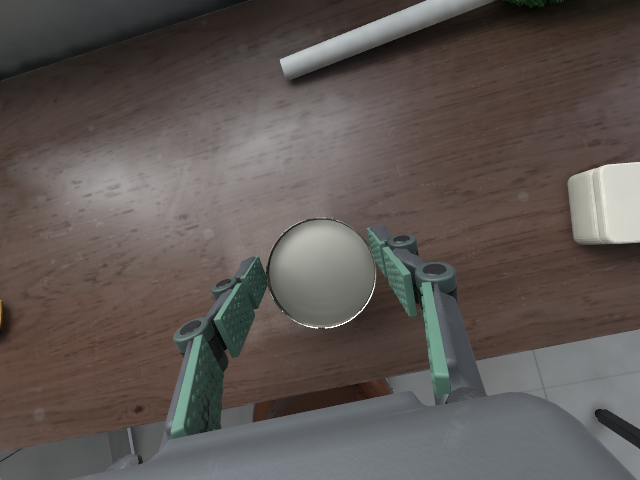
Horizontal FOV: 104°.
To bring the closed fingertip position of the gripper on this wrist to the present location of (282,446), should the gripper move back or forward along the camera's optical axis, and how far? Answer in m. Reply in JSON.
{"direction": "back", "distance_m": 0.129}

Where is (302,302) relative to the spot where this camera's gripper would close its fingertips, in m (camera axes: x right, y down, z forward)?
(-0.011, 0.030, 0.022)

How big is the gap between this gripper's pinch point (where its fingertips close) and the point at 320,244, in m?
0.03

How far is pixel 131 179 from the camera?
274 millimetres

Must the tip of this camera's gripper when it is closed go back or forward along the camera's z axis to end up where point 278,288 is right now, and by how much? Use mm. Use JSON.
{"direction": "forward", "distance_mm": 24}

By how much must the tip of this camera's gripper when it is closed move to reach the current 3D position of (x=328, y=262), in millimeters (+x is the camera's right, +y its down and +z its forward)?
(9, -1, 22)

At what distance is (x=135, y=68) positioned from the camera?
0.28 m

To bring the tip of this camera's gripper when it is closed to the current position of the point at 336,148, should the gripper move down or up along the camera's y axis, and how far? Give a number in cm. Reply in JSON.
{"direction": "up", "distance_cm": 11.2}

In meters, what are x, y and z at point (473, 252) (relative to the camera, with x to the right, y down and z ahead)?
(0.147, 0.012, 0.239)

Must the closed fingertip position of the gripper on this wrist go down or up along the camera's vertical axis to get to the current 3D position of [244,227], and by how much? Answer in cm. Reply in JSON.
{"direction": "up", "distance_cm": 3.1}

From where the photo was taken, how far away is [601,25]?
0.781ft

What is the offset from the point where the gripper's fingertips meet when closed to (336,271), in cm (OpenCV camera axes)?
(1.5, 0.6, 2.1)

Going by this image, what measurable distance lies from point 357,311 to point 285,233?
81 mm

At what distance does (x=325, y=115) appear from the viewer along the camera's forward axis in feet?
0.85

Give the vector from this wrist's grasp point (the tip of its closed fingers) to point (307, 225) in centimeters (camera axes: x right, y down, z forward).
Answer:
(-0.7, -3.0, 2.4)

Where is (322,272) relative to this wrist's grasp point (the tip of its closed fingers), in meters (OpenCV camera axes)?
(0.005, 0.007, 0.022)

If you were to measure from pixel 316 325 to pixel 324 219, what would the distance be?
0.08 meters

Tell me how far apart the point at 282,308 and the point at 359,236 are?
3.16 inches

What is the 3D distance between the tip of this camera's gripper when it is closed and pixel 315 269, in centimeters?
2.3

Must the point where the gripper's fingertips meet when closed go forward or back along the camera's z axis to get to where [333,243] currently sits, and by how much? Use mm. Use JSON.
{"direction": "forward", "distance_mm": 22}
